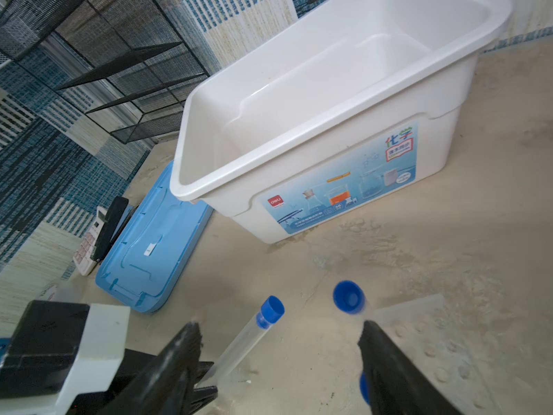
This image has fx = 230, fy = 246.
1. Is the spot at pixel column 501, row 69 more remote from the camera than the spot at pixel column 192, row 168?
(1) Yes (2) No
1
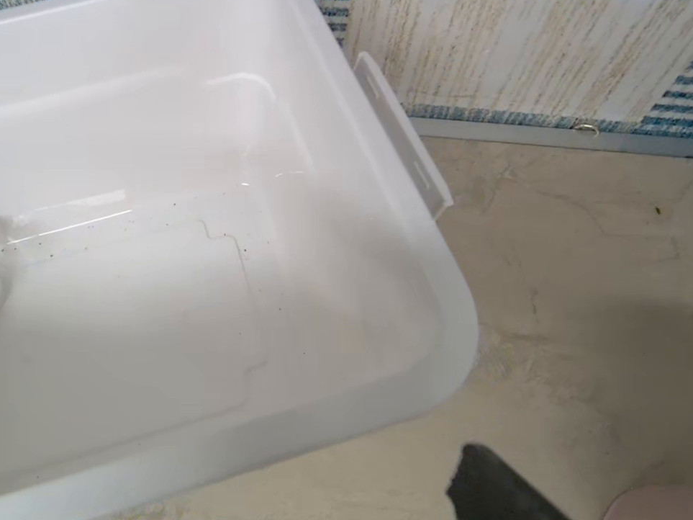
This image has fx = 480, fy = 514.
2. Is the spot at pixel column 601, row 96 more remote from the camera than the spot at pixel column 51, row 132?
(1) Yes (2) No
1
